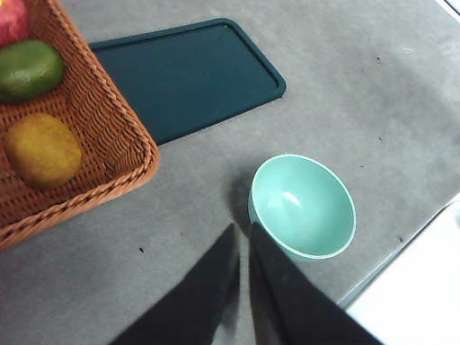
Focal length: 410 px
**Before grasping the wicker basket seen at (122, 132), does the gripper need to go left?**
Yes.

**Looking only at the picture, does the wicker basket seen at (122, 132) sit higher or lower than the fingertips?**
Higher.

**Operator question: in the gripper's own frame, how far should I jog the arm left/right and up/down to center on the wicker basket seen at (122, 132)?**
Left by 0.122 m, then down by 0.066 m.

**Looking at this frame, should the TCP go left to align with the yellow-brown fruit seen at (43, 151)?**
Yes.

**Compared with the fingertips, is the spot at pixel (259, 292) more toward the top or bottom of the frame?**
Bottom.

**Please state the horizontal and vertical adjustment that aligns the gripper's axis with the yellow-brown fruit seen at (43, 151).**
Left by 0.176 m, then down by 0.066 m.

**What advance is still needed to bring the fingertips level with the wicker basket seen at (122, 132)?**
0.273 m.

